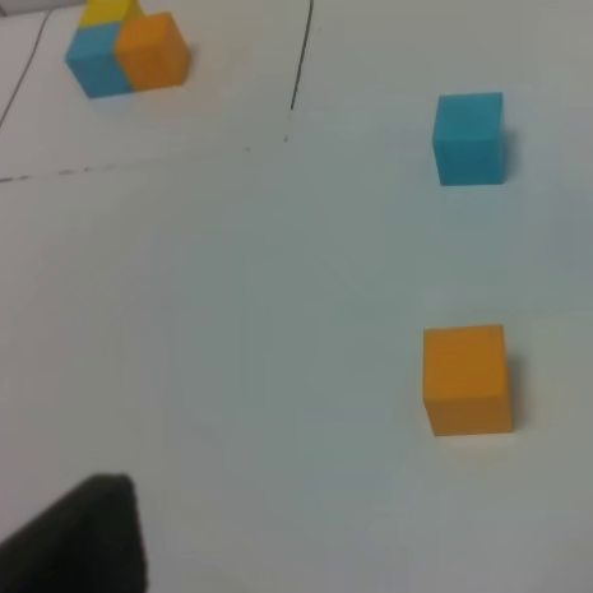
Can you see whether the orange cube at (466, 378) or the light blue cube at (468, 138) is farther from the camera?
the light blue cube
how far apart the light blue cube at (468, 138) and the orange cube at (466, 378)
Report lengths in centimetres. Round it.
16 centimetres
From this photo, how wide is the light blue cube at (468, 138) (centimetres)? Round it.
4 centimetres
